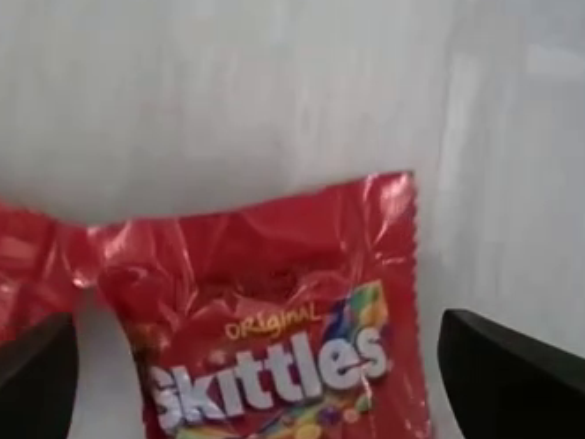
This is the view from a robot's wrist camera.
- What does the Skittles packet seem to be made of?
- It seems to be made of thin, shiny plastic film.
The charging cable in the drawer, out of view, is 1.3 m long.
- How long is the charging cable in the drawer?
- The charging cable is 1.3 m long.
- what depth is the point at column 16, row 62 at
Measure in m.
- 0.127 m
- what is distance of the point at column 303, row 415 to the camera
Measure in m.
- 0.117 m
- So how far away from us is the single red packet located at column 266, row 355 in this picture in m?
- 0.115 m
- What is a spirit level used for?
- A spirit level is used to check whether a surface is perfectly horizontal or vertical.
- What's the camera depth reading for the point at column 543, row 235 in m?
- 0.144 m
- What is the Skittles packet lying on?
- A pale, whitish surface
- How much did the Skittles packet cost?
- I can't tell the price of the packet from the photo.
